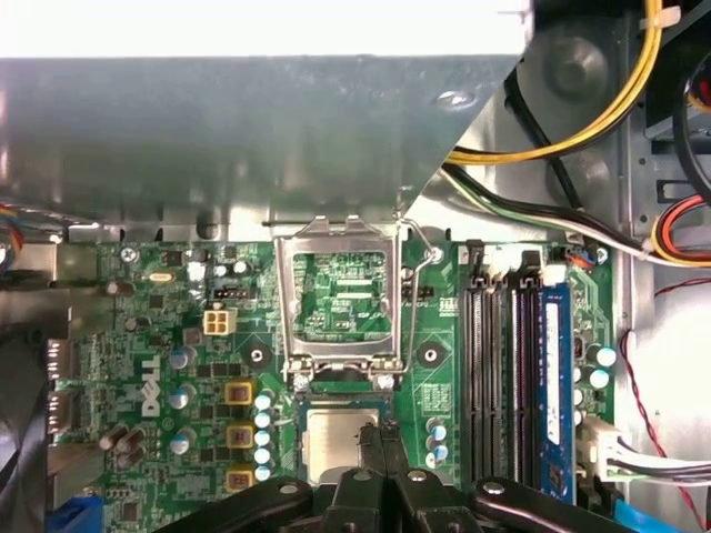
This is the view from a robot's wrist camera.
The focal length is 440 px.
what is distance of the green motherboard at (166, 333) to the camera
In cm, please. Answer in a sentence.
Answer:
Relative to the camera, the green motherboard at (166, 333) sits at a depth of 19.1 cm.
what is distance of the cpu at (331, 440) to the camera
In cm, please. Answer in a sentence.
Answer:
Relative to the camera, the cpu at (331, 440) sits at a depth of 18.3 cm.
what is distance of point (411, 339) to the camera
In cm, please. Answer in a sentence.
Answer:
Relative to the camera, point (411, 339) sits at a depth of 18.6 cm.
